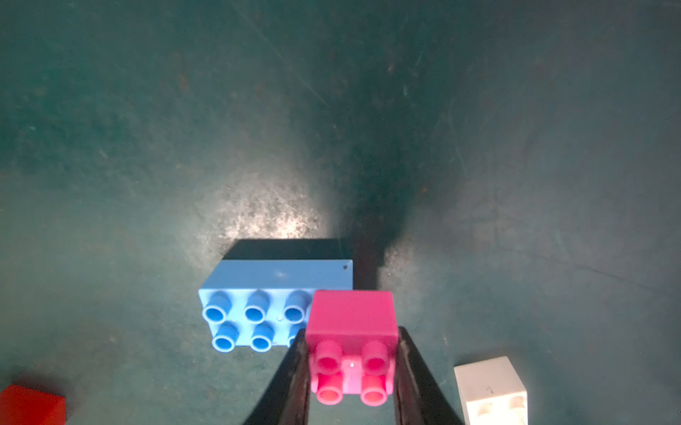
- How much is the width of the small pink plastic brick near (351, 332)? Use a full sentence.
- A gripper closing on the small pink plastic brick near (351, 332) needs an opening of about 3.0 cm.
- If I drew a straight line from the light blue brick near (254, 294) to the small pink plastic brick near (351, 332), how long would it be? Use a full sentence.
- Taking depth into account, the light blue brick near (254, 294) and the small pink plastic brick near (351, 332) are 4.5 cm apart.
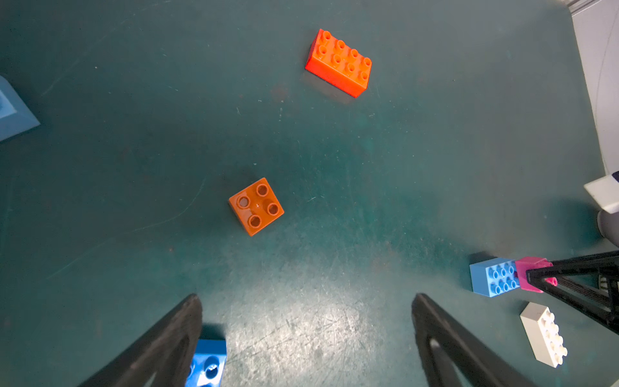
- How much is the width of the small orange plastic brick near (336, 62)? Use a full sentence.
- A gripper closing on the small orange plastic brick near (336, 62) needs an opening of about 4.0 cm.
- If I drew a straight line from the small orange plastic brick near (336, 62) to the small light blue square brick near (493, 273), how long would it be? Use a full sentence.
- Taking depth into account, the small orange plastic brick near (336, 62) and the small light blue square brick near (493, 273) are 27.8 cm apart.
